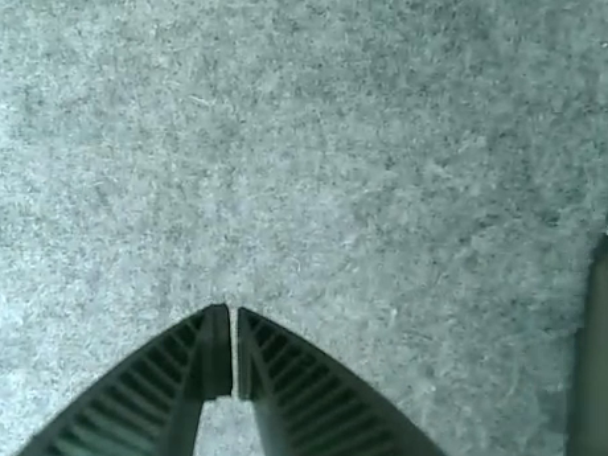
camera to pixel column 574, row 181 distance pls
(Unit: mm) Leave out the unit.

231

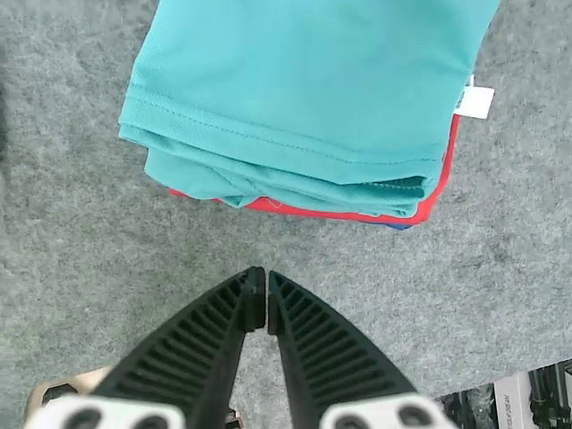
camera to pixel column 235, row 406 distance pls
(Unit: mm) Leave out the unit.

289

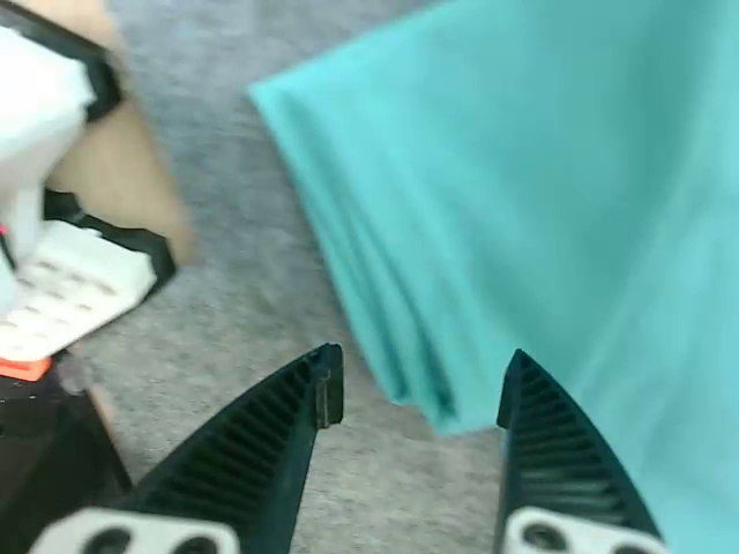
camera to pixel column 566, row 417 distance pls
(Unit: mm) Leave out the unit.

101

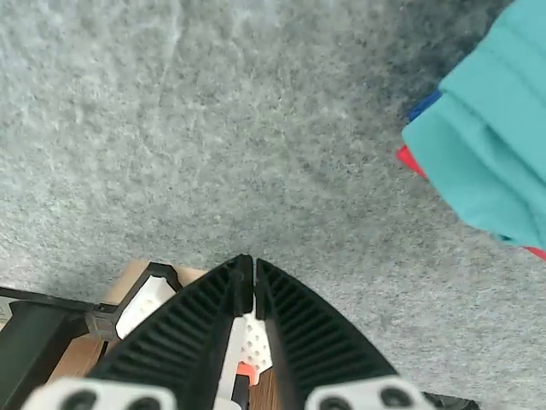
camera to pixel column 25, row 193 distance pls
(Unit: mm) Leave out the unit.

212

